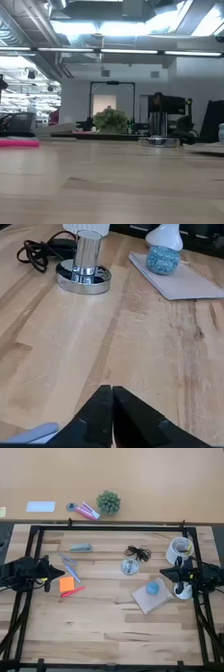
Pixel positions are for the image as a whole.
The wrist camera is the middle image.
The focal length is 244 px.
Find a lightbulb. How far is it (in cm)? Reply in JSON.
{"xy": [168, 229], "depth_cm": 47.6}
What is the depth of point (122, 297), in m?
0.407
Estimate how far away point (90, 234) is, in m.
0.383
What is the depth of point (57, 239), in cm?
47.9
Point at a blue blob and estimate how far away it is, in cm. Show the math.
Location: (163, 259)
Edge pixels: (146, 255), (178, 265)
Span in the image = sqrt((178 - 146)**2 + (265 - 255)**2) = 34 px
True span ~ 6.4 cm
Distance from the camera = focal length * true span / span in the image = 244 * 6.4 / 34 = 45.9 cm
